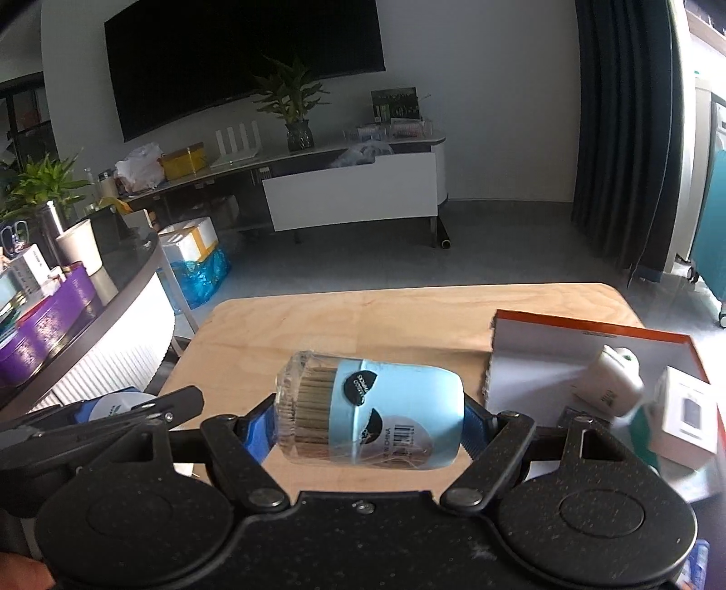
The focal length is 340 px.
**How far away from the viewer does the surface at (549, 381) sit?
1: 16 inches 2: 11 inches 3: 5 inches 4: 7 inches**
2: 11 inches

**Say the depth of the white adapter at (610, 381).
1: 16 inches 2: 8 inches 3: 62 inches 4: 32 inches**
2: 8 inches

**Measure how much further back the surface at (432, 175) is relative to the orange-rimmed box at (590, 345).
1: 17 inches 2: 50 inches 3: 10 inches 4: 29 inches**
4: 29 inches

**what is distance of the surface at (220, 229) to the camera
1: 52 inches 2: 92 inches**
1: 52 inches

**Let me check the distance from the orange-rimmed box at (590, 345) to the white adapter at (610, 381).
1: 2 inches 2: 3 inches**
2: 3 inches

